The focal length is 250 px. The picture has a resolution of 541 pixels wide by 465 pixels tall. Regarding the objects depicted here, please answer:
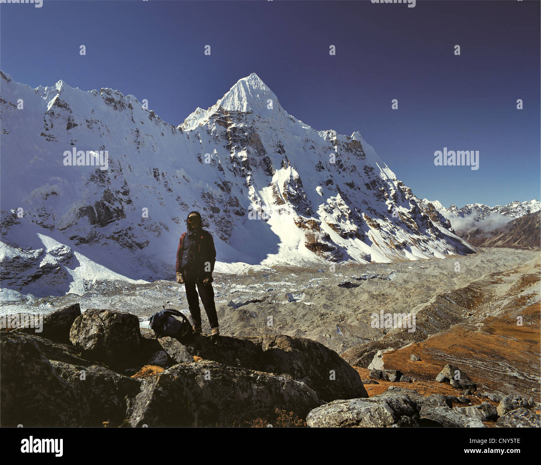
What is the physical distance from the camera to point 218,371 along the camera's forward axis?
493cm

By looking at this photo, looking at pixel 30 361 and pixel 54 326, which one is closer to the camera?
pixel 30 361

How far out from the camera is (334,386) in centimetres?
728

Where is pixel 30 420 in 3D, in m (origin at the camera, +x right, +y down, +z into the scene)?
(-3.39, 2.64, 3.54)

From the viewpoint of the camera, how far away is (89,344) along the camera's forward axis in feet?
17.6

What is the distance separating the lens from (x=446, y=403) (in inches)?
339

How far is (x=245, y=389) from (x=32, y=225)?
70796mm

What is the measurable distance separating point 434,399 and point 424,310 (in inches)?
720

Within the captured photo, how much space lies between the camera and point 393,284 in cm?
3669

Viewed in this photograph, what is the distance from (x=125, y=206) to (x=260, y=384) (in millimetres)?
81486

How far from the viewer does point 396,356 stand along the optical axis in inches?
653

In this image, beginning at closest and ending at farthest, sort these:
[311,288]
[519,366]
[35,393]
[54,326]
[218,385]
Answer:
[35,393] < [218,385] < [54,326] < [519,366] < [311,288]

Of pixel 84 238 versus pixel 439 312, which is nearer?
pixel 439 312

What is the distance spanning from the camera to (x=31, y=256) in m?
45.6

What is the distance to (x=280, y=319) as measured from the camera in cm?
2741

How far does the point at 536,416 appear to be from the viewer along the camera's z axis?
5.54m

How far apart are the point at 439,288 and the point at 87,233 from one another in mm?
73685

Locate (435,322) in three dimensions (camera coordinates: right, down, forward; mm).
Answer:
(15140, 8229, 23016)

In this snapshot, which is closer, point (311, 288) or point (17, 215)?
point (311, 288)

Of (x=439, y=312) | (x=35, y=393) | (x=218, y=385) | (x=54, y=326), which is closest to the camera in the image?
(x=35, y=393)

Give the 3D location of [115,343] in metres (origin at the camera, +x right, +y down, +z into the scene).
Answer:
(-3.41, 2.44, 5.50)
